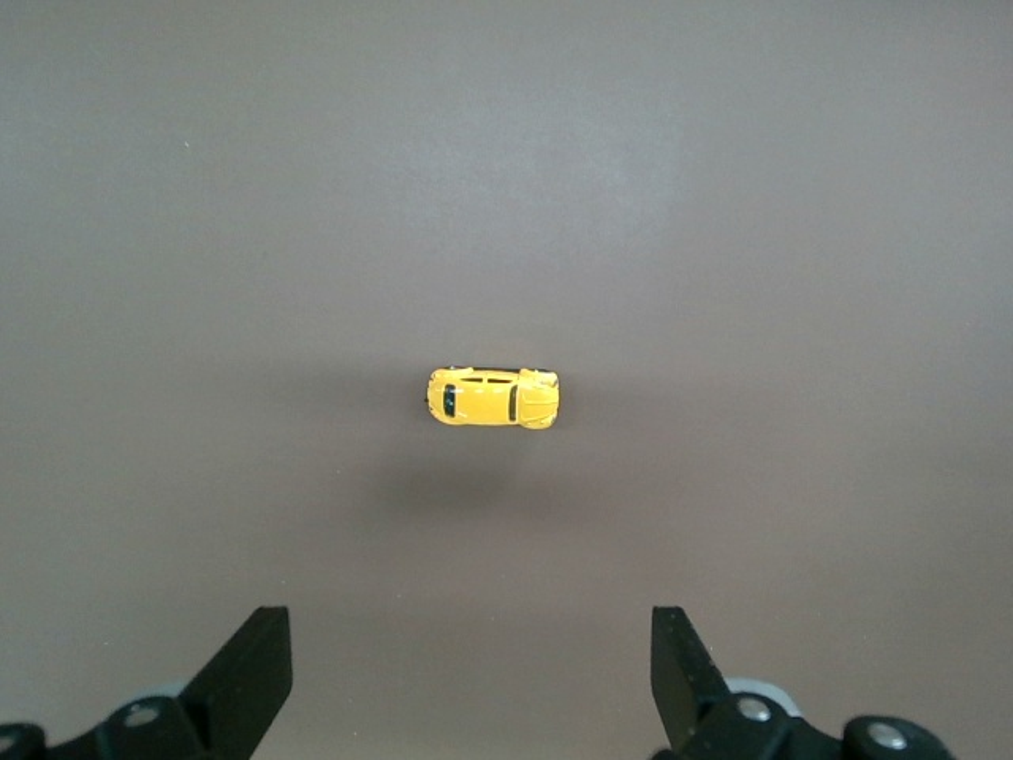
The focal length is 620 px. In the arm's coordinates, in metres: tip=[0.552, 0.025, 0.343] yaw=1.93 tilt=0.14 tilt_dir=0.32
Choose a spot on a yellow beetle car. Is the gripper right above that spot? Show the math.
Yellow beetle car: pixel (466, 395)
Where the gripper would land: (500, 375)
Error right in the image ≈ -0.025 m
Error up in the image ≈ -0.011 m
Image right, in the arm's axes = (cos(yaw), sin(yaw)) = (cos(1.93), sin(1.93)) = (-0.352, 0.936)
Image up, in the arm's axes = (-sin(yaw), cos(yaw)) = (-0.936, -0.352)
Move = error right · image right + error up · image up = -0.025 · (-0.352, 0.936) + (-0.011) · (-0.936, -0.352) = (0.019, -0.020) m
Target = tip + move = (0.552, 0.025) + (0.019, -0.020) = (0.571, 0.005) m
Length of the move = √(0.019² + (-0.020)²) = 0.028 m
Lined up (within 0.02 m)? 0.028 ≥ 0.02, so no
